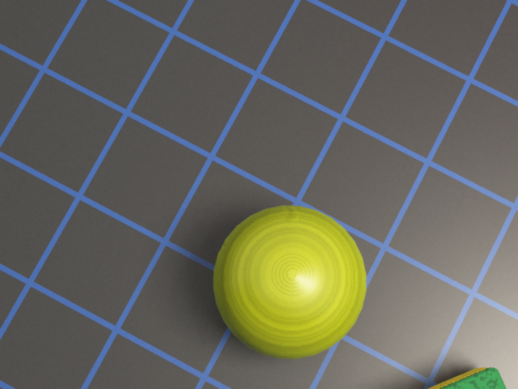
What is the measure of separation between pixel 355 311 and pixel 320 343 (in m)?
0.022

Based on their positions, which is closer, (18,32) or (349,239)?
(349,239)

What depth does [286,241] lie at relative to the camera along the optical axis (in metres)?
0.436

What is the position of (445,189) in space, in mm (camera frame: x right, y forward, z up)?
(96, 510, 3)

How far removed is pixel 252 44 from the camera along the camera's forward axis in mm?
523

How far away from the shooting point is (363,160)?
51.3 cm

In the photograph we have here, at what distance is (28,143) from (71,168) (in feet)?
0.086

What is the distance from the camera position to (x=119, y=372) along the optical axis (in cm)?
49.3

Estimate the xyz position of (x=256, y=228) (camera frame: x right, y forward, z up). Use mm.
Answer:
(-1, 446, -15)

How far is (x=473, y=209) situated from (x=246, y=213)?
0.117 m

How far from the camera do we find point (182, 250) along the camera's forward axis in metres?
0.504

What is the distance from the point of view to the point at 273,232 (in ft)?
1.444

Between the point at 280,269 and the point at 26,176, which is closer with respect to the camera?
the point at 280,269

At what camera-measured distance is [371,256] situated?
504 millimetres

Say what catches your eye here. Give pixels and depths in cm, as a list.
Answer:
- ball [289, 282]: 43.0 cm

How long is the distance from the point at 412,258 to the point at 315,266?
8.9 cm

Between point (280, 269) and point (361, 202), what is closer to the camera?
point (280, 269)

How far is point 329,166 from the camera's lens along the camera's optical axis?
0.512m
